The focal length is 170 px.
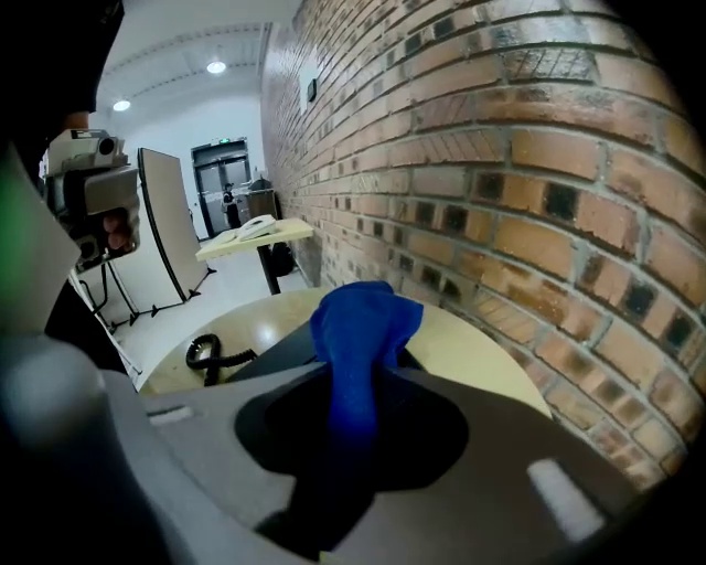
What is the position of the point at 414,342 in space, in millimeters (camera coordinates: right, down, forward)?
(94, 95, 243)

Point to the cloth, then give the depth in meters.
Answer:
(360, 332), 0.106 meters

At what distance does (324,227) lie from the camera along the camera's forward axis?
2.714 ft

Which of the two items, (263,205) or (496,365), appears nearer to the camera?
(496,365)

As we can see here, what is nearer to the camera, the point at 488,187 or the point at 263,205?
the point at 488,187

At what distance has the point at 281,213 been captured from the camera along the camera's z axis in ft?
7.80

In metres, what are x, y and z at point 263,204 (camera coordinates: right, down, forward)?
(-1.341, -1.140, 2.141)

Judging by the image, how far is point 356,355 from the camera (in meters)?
0.10

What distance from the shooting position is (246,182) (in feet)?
13.24

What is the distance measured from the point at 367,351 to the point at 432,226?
27.8 centimetres

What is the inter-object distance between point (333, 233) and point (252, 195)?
2129 millimetres

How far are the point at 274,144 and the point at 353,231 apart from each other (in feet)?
7.53

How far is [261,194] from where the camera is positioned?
2093 mm

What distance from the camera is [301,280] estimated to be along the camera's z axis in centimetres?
191.9

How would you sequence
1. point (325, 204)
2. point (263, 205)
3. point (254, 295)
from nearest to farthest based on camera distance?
point (325, 204), point (254, 295), point (263, 205)

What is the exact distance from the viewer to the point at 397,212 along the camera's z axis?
0.36m

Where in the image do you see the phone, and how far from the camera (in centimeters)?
[277,352], 15.4 centimeters

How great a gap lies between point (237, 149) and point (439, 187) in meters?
6.10

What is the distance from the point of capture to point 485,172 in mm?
173
